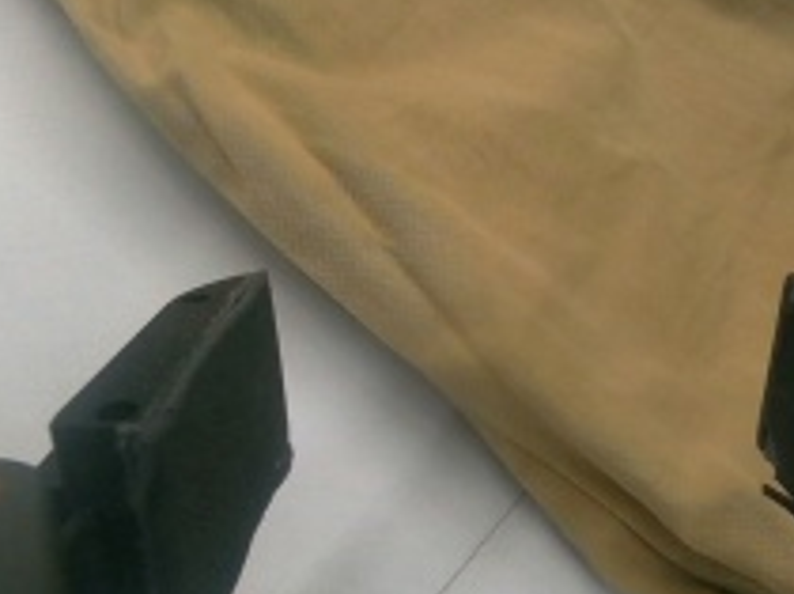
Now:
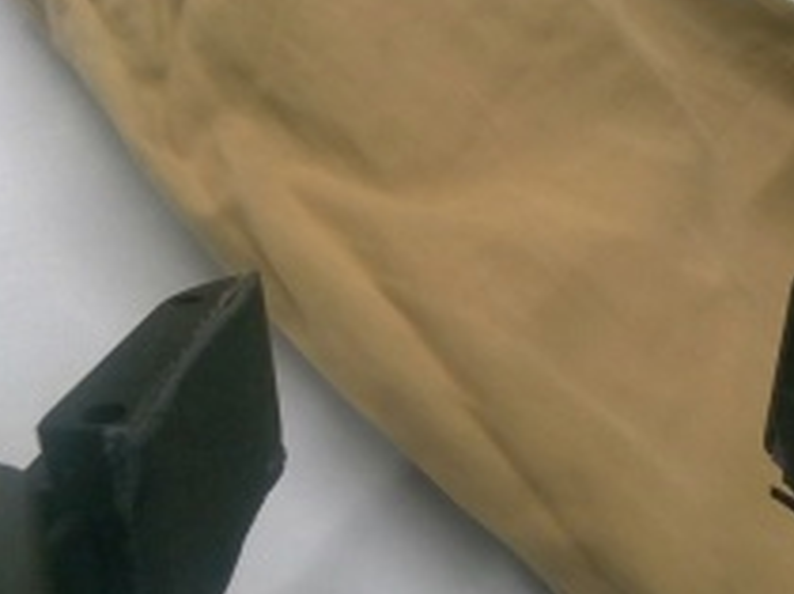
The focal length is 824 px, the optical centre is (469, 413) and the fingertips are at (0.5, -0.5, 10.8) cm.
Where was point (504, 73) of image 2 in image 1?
out of view
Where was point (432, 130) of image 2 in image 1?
[362, 15]
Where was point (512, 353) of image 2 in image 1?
[424, 199]
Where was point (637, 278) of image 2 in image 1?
[550, 144]
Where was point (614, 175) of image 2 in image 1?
[534, 58]
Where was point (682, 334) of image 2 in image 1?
[593, 198]
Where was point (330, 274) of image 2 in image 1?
[264, 137]
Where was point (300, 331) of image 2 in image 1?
[236, 188]
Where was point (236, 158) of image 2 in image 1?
[178, 38]
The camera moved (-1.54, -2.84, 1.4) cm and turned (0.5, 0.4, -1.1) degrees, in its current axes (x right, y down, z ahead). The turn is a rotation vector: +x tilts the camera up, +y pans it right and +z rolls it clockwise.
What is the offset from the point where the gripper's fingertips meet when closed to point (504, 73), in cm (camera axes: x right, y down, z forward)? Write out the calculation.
Same point in image 1: out of view, so can't triangulate
Depth ≈ 17.0 cm
Right of the camera = (x - centre x) * depth / focal length = (504 - 469) * 17.0 / 824 = 0.7 cm
Down from the camera = (y - centre y) * depth / focal length = (73 - 413) * 17.0 / 824 = -7.0 cm
From the fingertips = (right, down, depth) - fingertips = (0.7, -7.0, 17.0) - (0.5, -0.5, 10.8) = (0.2, -6.5, 6.2) cm
Is that point where the fingertips would close? no
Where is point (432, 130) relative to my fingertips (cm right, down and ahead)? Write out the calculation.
Same point in image 1: (362, 15)
Lens distortion: small
Without the rotation = (362, 15) rotated by (-0.5, -0.4, 1.1) degrees = (364, 21)
Disparity in y = 21 - 130 = -109 px
Pixels from centre = 21 - 413 = -392 px
Depth = (focal length * move down - pixels from centre * move ahead) / disparity = (824 * (-2.84) - (-392) * 1.4) / (-109) = (-2340.16 - (-548.8)) / (-109) = -1791.36 / (-109) = 16.4 cm
Right of the camera = (x - centre x) * depth / focal length = (432 - 469) * 16.4 / 824 = -0.7 cm
Down from the camera = (y - centre y) * depth / focal length = (130 - 413) * 16.4 / 824 = -5.6 cm
From the fingertips = (right, down, depth) - fingertips = (-0.7, -5.6, 16.4) - (0.5, -0.5, 10.8) = (-1.2, -5.1, 5.6) cm
Is that point where the fingertips would close? no
